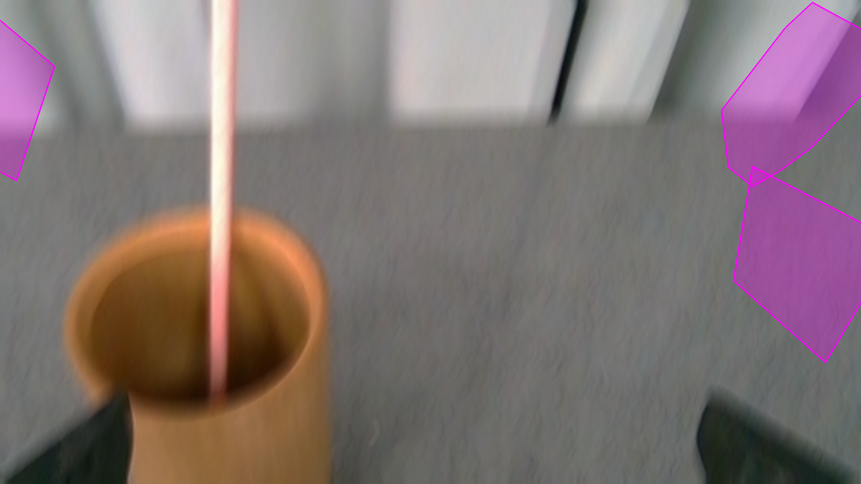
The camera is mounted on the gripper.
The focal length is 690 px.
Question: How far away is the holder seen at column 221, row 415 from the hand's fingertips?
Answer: 9.6 cm

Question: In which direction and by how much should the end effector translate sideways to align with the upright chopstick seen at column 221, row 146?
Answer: 4.8 cm left

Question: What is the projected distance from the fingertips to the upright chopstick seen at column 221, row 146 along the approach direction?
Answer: 13.5 cm

